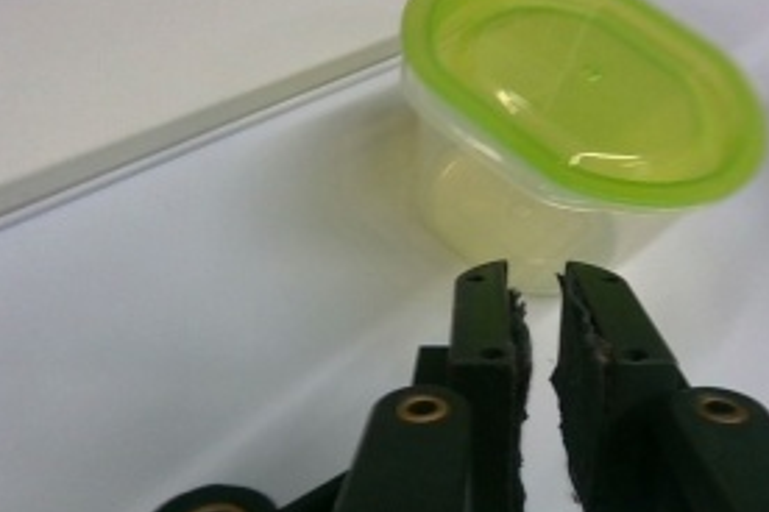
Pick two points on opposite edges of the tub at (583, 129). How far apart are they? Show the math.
Real size ≈ 10.0 cm
Edge pixels: (417, 185), (679, 23)
Size in the image = sqrt((679 - 417)^2 + (185 - 23)^2) = 308 px
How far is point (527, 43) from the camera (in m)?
0.177
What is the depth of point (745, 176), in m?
0.155
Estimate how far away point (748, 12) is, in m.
0.372
